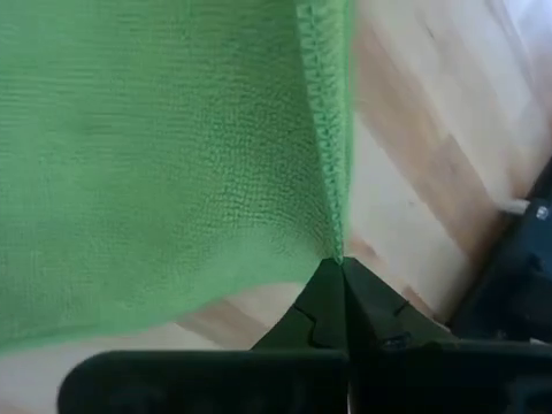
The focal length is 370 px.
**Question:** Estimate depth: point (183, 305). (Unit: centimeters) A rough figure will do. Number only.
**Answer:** 17

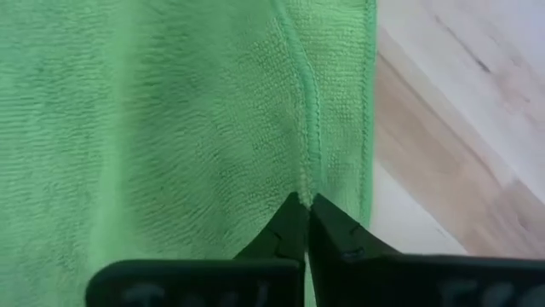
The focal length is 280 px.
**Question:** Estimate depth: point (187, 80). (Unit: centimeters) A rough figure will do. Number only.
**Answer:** 12

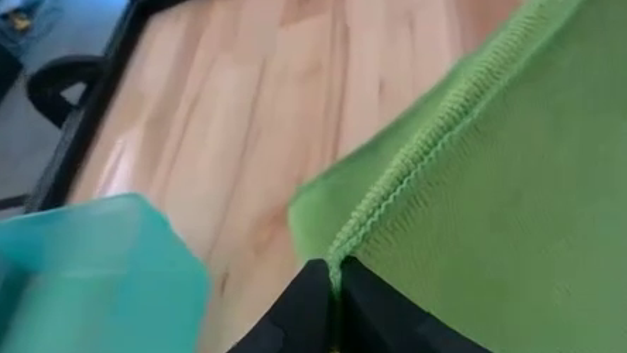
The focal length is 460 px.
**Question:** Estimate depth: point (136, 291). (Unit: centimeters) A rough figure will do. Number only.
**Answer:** 22

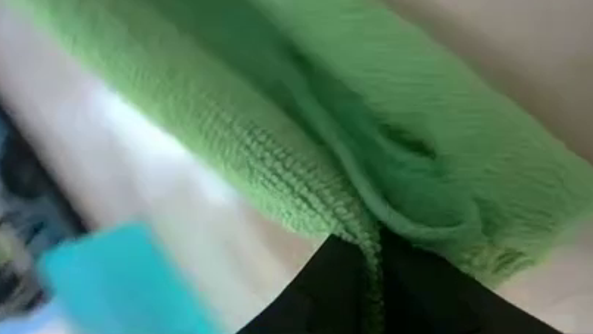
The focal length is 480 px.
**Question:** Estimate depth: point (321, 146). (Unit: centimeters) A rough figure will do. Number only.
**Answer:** 11

